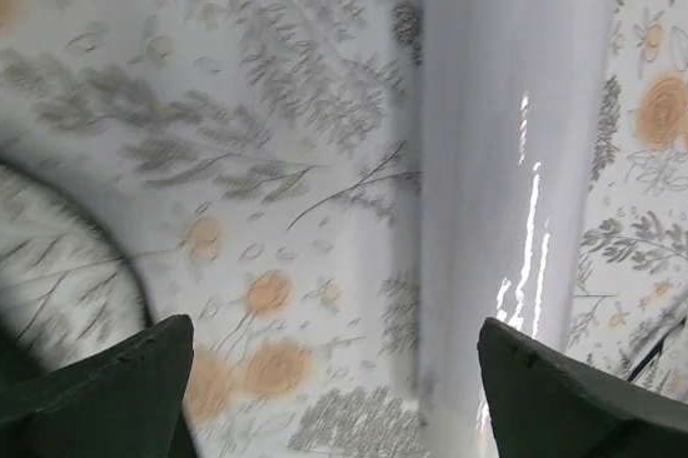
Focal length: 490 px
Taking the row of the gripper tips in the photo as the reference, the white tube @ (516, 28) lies above it.
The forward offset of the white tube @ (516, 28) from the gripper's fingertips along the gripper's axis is 84 millimetres.
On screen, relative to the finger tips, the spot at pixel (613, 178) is higher.
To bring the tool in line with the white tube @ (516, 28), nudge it right.
